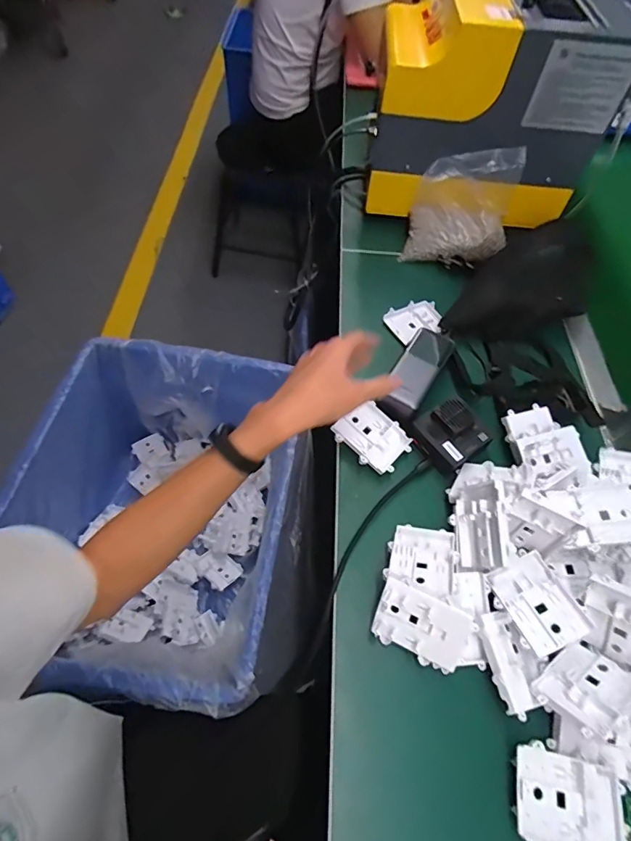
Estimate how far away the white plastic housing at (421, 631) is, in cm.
41.0
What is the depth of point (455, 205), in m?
0.655
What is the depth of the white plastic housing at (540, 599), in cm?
43.8
